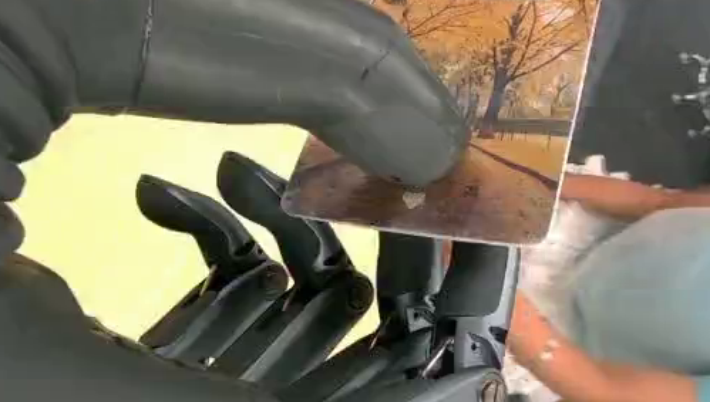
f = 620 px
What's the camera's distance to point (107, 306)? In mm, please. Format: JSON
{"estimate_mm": 462}
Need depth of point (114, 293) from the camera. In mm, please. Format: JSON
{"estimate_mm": 465}
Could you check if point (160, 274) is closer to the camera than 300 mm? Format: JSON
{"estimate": false}
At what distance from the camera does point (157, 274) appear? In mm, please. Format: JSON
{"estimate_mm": 486}
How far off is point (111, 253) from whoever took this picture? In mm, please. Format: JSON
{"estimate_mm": 465}
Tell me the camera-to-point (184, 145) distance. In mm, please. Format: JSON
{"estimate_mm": 503}
